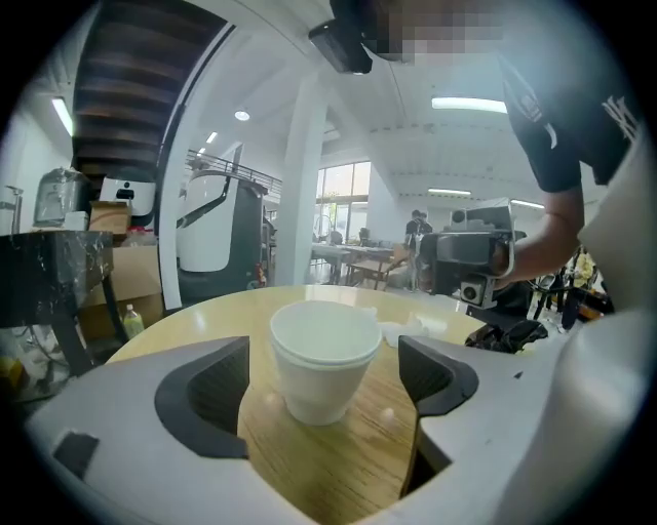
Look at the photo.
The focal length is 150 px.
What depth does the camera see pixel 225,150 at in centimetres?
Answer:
492 cm
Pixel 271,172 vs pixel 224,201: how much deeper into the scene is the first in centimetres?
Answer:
554 cm
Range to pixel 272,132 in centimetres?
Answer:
501 cm
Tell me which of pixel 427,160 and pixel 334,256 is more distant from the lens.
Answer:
pixel 427,160
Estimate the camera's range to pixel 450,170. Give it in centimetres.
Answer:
290 cm
